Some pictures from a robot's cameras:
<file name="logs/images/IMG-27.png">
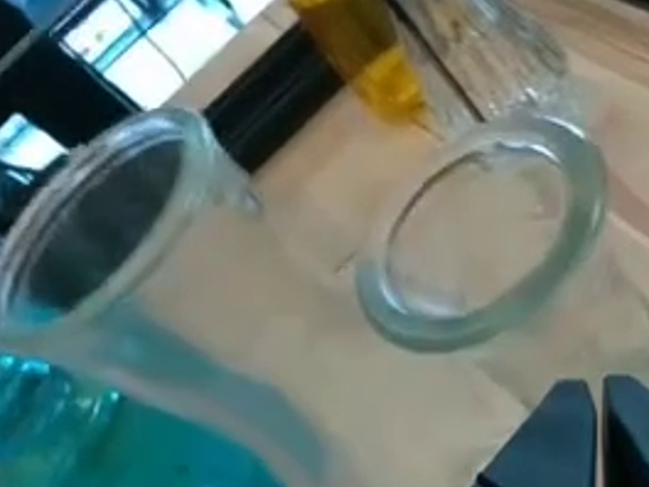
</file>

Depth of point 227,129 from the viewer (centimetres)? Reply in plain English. Looks like 55.1 centimeters.
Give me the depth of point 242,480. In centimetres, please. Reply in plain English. Roughly 26.5 centimeters from the viewpoint.
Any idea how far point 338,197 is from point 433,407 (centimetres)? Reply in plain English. Estimated: 17.1 centimeters.
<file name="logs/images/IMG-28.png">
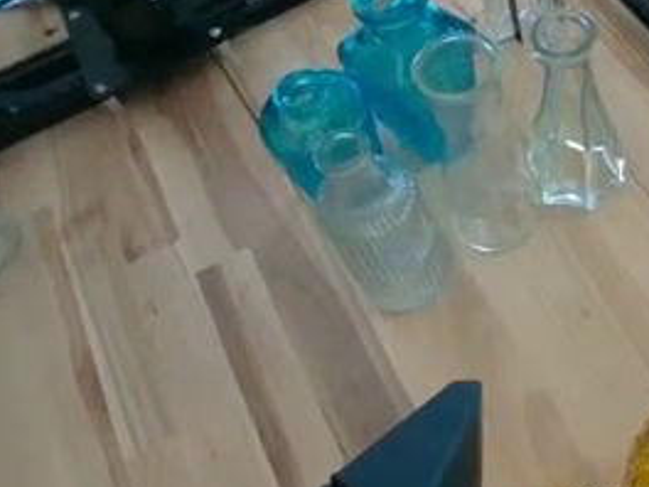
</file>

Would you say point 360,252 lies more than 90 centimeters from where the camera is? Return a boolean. False
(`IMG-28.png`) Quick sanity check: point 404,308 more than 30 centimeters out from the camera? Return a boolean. True
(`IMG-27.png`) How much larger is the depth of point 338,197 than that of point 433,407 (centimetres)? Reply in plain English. My estimate is 14.4 centimeters.
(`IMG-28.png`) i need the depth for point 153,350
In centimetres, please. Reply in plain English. It's roughly 61.0 centimeters from the lens.
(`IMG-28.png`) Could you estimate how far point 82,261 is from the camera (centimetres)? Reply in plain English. It's about 67.6 centimeters away.
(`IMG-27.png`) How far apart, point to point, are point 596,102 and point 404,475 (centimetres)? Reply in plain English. Roughly 19.4 centimeters in a straight line.
